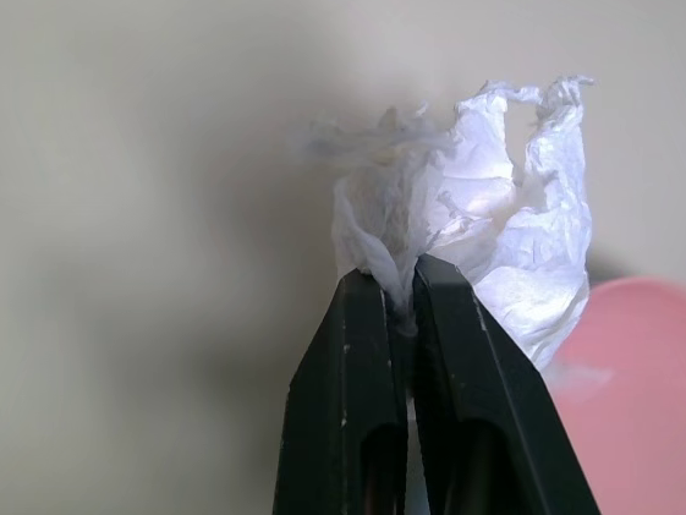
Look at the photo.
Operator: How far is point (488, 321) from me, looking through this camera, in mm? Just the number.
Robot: 73
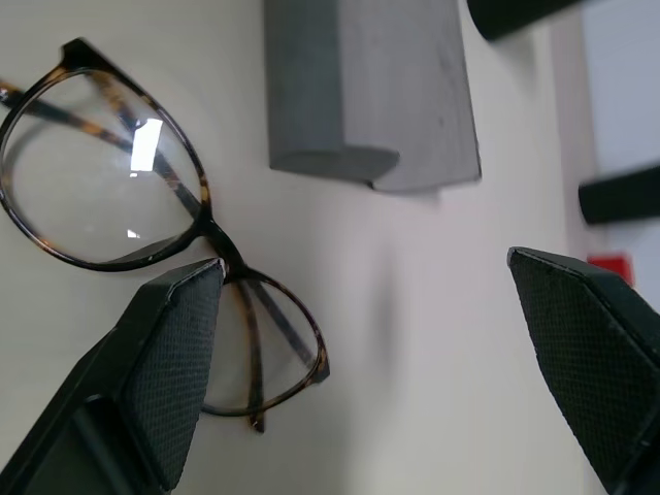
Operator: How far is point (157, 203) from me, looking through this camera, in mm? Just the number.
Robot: 125
